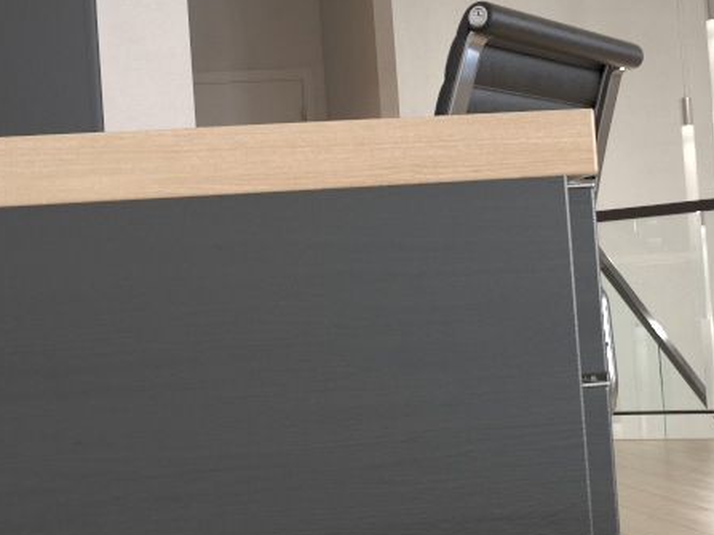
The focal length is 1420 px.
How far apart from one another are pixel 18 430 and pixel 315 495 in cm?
18

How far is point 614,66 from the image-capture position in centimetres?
203

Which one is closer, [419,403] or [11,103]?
[419,403]

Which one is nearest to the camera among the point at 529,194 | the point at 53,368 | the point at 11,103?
the point at 53,368

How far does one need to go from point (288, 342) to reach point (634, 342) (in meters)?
5.49

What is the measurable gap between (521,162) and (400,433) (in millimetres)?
186

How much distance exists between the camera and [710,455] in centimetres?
538

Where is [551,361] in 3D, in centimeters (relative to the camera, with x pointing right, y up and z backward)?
(12, -6, -89)

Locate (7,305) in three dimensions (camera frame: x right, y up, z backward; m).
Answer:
(-0.21, -0.02, -0.83)

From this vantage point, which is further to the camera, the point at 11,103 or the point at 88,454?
the point at 11,103

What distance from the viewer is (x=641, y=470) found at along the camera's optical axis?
508cm

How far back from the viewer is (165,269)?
848mm

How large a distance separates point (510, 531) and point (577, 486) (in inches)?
2.0

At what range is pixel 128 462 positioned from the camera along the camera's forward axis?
84 cm

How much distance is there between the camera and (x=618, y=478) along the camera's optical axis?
489 centimetres

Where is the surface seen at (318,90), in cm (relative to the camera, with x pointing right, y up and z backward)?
(-24, 108, -861)

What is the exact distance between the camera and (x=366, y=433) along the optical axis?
87cm

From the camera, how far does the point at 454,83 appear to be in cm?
172

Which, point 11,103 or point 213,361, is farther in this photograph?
point 11,103

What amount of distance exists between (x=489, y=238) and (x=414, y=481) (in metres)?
0.16

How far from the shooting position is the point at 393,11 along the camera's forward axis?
708cm

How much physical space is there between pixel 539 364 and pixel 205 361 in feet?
0.69

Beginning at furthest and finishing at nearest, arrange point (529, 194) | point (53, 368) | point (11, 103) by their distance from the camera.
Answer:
point (11, 103) > point (529, 194) > point (53, 368)
